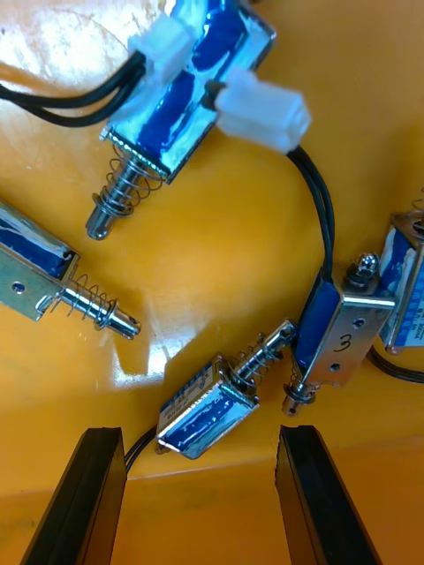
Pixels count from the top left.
the spot at (332, 310)-to-spot at (178, 388) depth gap (metres) ... 0.03
